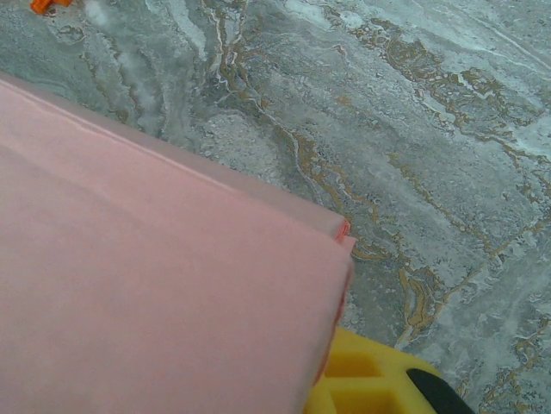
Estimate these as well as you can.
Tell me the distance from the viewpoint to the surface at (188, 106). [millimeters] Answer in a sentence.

The distance between the lens and the surface at (188, 106) is 214 mm.

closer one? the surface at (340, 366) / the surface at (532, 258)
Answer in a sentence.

Depth-wise, of the surface at (340, 366) and the surface at (532, 258), the nearer is the surface at (340, 366).

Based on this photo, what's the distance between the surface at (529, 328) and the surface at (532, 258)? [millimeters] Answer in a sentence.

distance from the surface at (529, 328) to the surface at (532, 258) is roughly 34 mm

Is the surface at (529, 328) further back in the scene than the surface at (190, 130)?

no

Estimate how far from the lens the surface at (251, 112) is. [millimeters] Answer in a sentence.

The camera sees the surface at (251, 112) at a depth of 208 mm.

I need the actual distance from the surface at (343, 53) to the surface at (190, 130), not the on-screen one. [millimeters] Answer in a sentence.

Going straight from the surface at (343, 53) to the surface at (190, 130) covers 110 mm.

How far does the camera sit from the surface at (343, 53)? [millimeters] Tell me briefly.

The surface at (343, 53) is at a depth of 217 mm.

